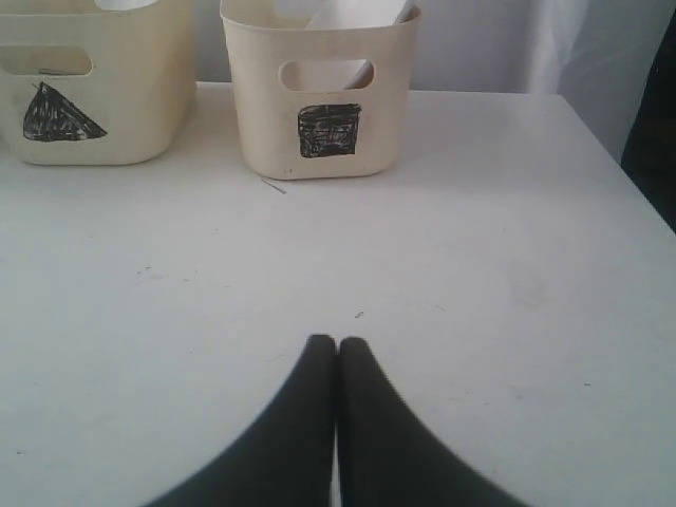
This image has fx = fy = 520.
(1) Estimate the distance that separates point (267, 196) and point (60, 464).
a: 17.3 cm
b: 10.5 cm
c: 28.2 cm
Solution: c
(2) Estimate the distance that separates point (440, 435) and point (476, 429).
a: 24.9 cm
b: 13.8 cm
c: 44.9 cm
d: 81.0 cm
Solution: a
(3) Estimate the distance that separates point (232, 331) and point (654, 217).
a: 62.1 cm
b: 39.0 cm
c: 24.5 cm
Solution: b
